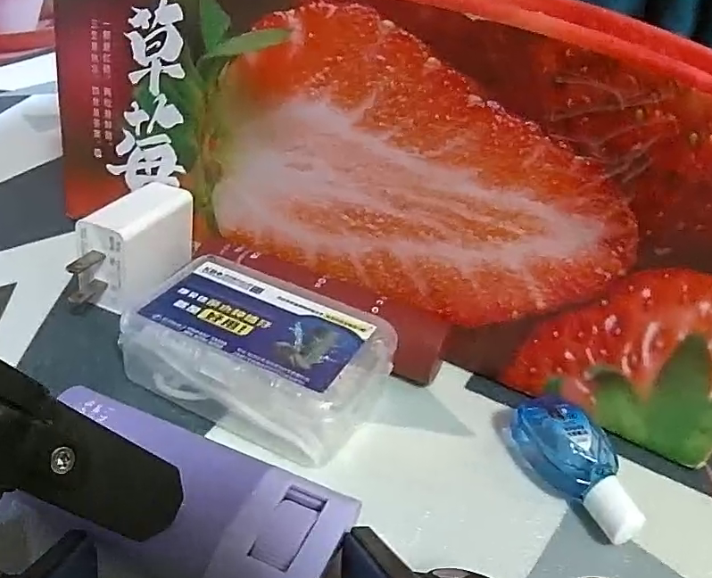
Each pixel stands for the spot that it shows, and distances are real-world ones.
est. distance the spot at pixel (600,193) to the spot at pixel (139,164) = 18.0 cm.
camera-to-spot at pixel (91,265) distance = 23.0 cm.
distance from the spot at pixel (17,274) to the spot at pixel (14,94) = 29.4 cm.
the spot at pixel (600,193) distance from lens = 19.7 cm.
